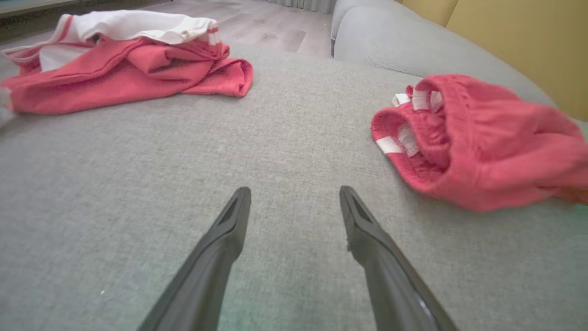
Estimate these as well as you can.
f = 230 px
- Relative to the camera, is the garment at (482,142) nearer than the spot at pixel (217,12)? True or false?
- true
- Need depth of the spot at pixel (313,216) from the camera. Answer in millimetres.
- around 138 millimetres
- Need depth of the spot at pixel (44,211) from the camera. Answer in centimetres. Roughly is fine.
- around 12 centimetres
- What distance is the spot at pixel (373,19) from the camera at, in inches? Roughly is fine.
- around 35 inches
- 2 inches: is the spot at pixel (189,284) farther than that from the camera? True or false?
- true
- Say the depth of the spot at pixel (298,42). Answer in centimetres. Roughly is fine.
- around 177 centimetres
